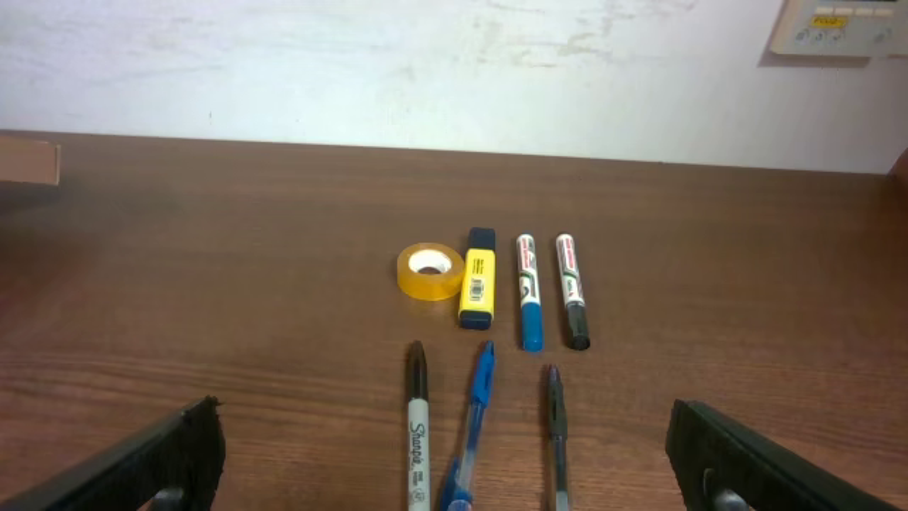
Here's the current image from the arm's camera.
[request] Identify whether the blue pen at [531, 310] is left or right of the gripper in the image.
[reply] right
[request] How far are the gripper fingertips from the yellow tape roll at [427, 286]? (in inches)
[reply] 10.7
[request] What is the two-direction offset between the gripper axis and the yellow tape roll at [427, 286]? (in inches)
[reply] left by 0.8, then down by 4.1
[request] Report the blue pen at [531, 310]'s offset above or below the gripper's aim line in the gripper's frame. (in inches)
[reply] down by 4.3
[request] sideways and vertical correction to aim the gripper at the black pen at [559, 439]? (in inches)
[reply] right by 2.5, then down by 5.4
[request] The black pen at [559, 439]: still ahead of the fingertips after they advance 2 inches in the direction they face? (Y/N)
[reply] Y
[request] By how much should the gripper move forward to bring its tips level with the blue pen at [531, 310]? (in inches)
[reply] 8.9
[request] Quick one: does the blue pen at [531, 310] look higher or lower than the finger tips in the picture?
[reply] higher
